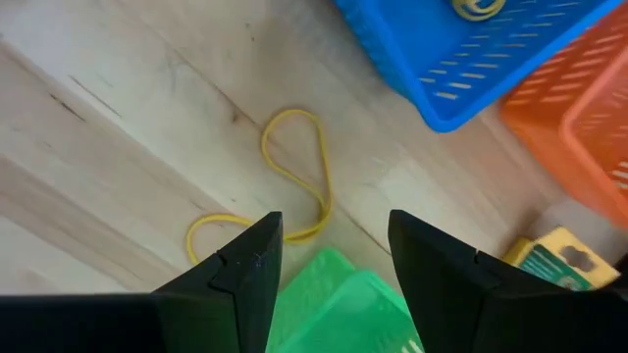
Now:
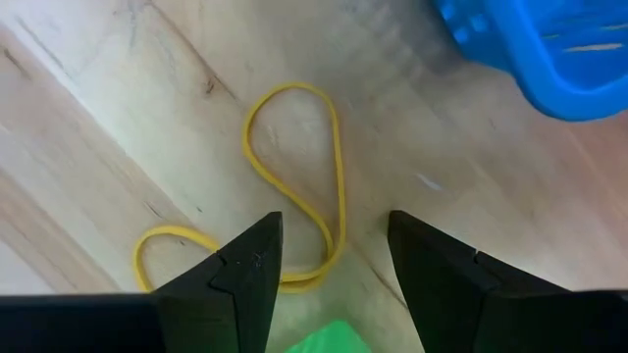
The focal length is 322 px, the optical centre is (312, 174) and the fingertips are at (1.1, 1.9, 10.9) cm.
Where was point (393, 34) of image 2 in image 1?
[341, 68]
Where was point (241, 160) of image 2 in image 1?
[261, 163]
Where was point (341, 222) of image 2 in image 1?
[330, 194]
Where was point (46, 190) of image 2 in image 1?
[107, 207]
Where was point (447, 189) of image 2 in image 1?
[388, 163]
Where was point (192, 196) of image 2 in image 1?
[227, 192]
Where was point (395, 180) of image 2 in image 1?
[359, 162]
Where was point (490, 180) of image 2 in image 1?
[409, 156]
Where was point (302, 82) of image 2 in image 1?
[296, 108]
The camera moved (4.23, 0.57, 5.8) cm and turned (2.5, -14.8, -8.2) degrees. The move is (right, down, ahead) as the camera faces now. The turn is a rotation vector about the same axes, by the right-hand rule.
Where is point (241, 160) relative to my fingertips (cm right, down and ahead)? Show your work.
In image 1: (261, 163)
Lens distortion: small
Corrected for the turn = (261, 163) rotated by (-2.5, 14.8, 8.2) degrees = (346, 176)
Shift in x = 346 − 241 = 105 px
Pixels from centre = 346 − 312 = 34 px
Depth = (focal length × move right − pixels from centre × move ahead) / shift = (322 × 4.23 − 34 × 5.8) / 105 = (1362.06 − 197.2) / 105 = 1164.86 / 105 = 11.1 cm
Right of the camera = (x − centre x) × depth / focal length = (241 − 312) × 11.1 / 322 = -2.4 cm
Down from the camera = (y − centre y) × depth / focal length = (160 − 174) × 11.1 / 322 = -0.5 cm
Offset = (right, down, depth) − fingertips = (-2.4, -0.5, 11.1) − (1.1, 1.9, 10.9) = (-3.5, -2.4, 0.2) cm
Between the fingers? no
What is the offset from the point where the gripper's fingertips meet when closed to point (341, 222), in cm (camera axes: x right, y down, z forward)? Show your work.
In image 1: (330, 194)
Lens distortion: small
Corrected for the turn = (330, 194) rotated by (-2.5, 14.8, 8.2) degrees = (412, 218)
Shift in x = 412 − 341 = 71 px
Pixels from centre = 412 − 312 = 100 px
Depth = (focal length × move right − pixels from centre × move ahead) / shift = (322 × 4.23 − 100 × 5.8) / 71 = (1362.06 − 580) / 71 = 782.06 / 71 = 11.0 cm
Right of the camera = (x − centre x) × depth / focal length = (341 − 312) × 11.0 / 322 = 1.0 cm
Down from the camera = (y − centre y) × depth / focal length = (222 − 174) × 11.0 / 322 = 1.6 cm
Offset = (right, down, depth) − fingertips = (1.0, 1.6, 11.0) − (1.1, 1.9, 10.9) = (-0.1, -0.3, 0.1) cm
Between the fingers? yes
